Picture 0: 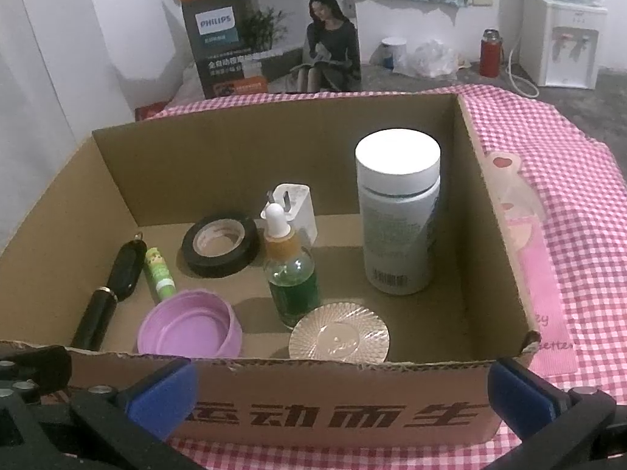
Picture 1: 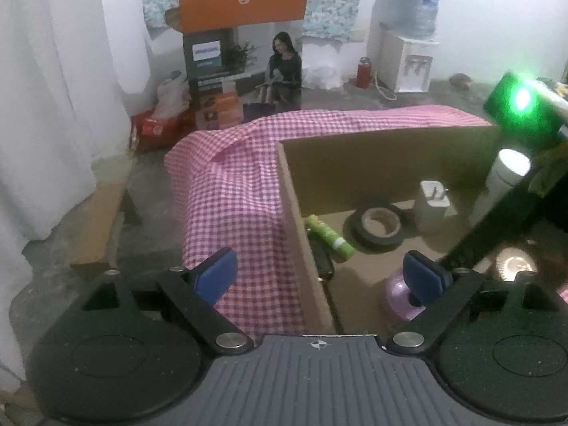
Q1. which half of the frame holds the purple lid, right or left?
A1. Right.

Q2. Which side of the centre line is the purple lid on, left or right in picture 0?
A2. Left.

